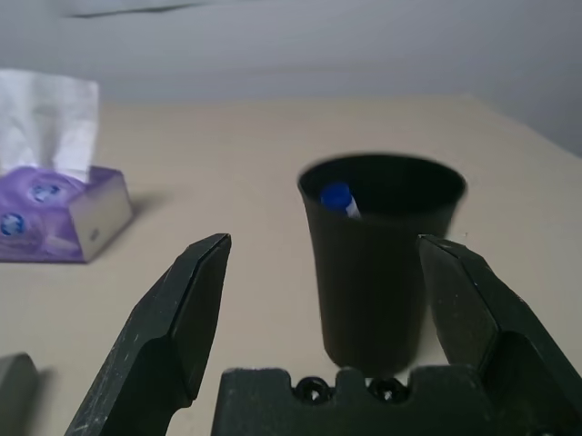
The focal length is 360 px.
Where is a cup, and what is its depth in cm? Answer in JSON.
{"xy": [382, 263], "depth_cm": 17.0}
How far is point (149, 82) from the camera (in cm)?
141.0
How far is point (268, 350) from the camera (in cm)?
23.9
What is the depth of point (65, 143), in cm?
35.5
